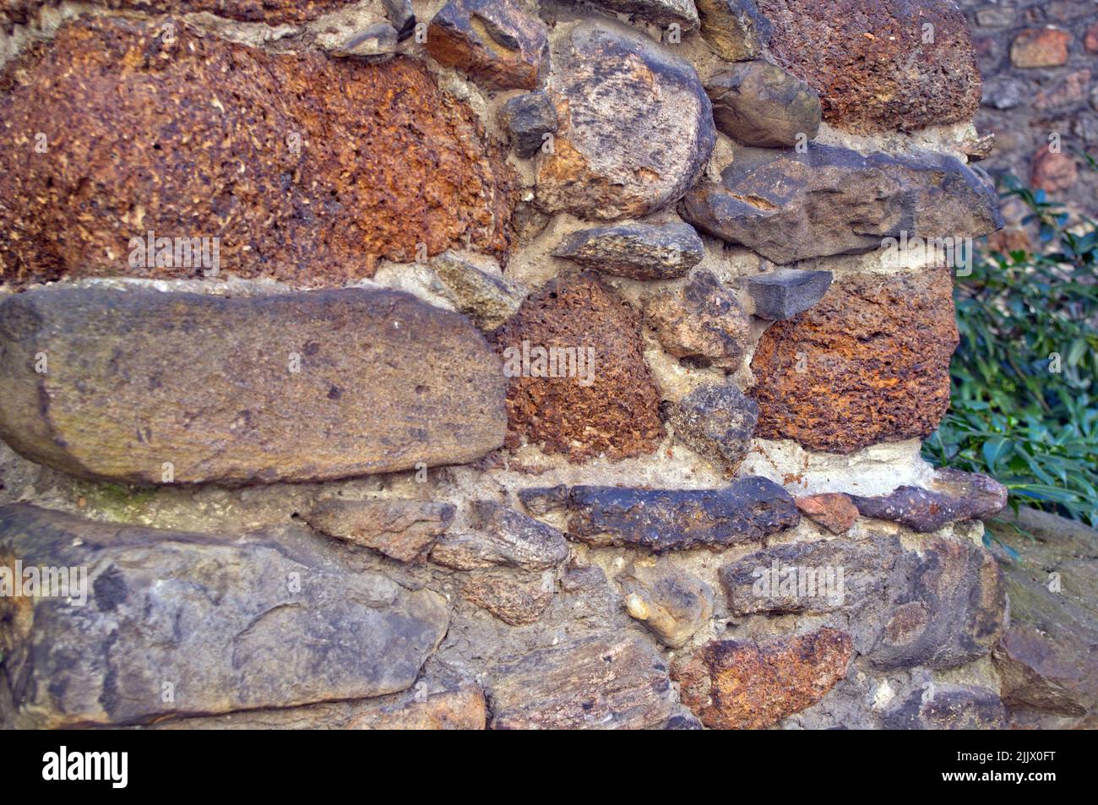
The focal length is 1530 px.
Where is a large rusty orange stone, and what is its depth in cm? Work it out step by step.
Location: (859, 362)
Opposite edges: (756, 431), (951, 310)
Span in pixels = √((951 − 756)² + (431 − 310)²) = 229 px
Physical span ≈ 25.4 cm
Distance = focal length × physical span / span in pixels = 1530 × 25.4 / 229 = 169.7 cm
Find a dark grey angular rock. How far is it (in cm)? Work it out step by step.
Location: (839, 202)
Opposite edges: (679, 207), (997, 198)
Span in pixels = √((997 − 679)² + (207 − 198)²) = 318 px
Physical span ≈ 34.5 cm
Distance = focal length × physical span / span in pixels = 1530 × 34.5 / 318 = 166.0 cm
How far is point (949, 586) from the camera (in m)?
1.70
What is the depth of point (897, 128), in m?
1.71
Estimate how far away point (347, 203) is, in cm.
139.8
